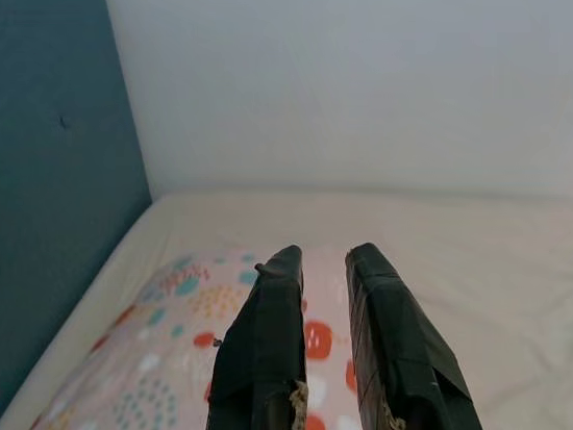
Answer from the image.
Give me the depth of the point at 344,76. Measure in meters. ~0.816 m
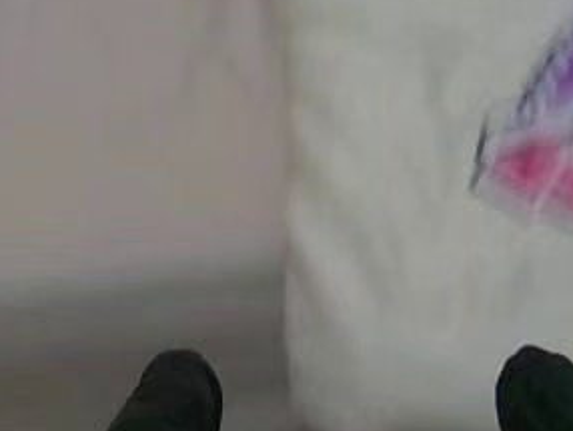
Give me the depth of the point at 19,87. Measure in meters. ~0.531 m
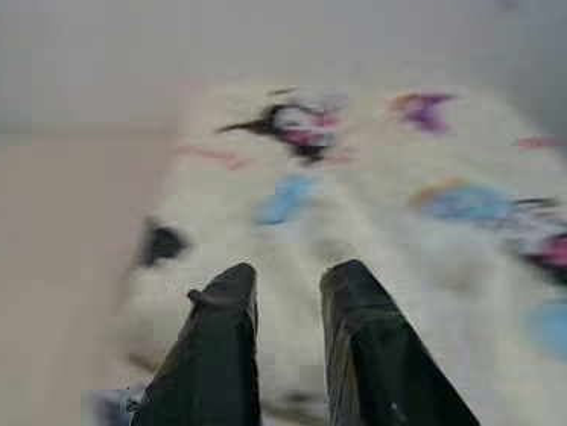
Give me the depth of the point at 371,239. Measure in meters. ~0.592 m
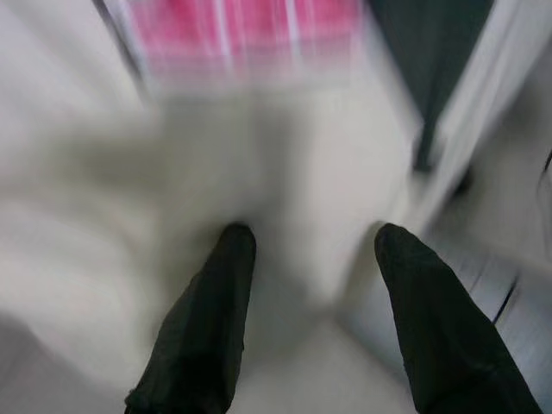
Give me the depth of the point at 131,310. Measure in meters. ~0.099 m
